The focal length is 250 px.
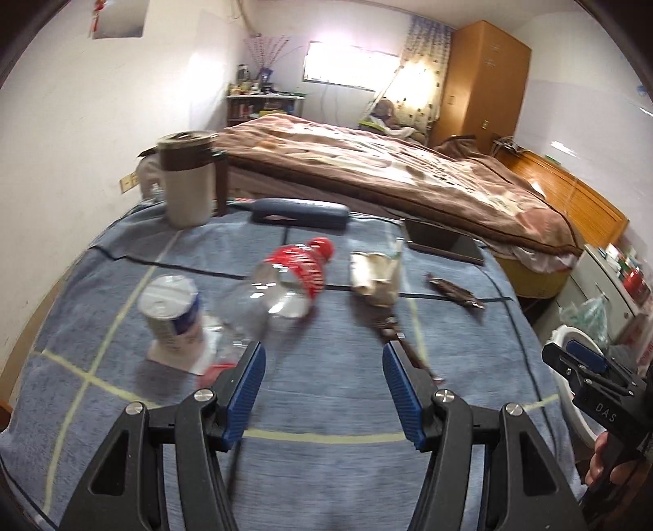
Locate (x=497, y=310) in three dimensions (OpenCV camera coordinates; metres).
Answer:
(0.236, 0.038, 0.281)

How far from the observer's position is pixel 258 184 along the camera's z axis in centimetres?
63.0

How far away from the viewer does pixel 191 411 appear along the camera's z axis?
64 millimetres

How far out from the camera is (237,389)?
0.079 meters

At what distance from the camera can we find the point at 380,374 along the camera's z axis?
0.675 feet

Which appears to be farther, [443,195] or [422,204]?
[443,195]

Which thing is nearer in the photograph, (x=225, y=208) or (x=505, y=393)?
(x=505, y=393)

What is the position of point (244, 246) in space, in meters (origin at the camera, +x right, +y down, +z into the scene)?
(-0.099, -0.046, 0.308)

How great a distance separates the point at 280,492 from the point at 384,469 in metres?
0.076

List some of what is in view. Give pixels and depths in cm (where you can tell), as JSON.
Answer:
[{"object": "crumpled beige packet", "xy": [376, 278]}, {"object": "clear plastic bottle", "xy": [286, 282]}, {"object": "brown-and-white mug", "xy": [188, 184], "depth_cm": 28.1}, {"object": "dark case", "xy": [300, 213], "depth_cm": 35.2}, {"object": "blue cloth", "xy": [327, 409], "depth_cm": 17.6}, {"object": "white yogurt cup", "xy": [174, 319], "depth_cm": 15.0}]

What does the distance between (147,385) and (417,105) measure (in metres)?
2.969

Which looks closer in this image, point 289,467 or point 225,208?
point 289,467

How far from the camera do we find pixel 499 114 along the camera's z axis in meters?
1.404

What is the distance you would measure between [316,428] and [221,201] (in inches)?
11.34

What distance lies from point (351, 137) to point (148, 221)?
1471 millimetres

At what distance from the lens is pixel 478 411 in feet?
0.207

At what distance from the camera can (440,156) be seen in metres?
1.606

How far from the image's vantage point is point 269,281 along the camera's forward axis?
7.80 inches
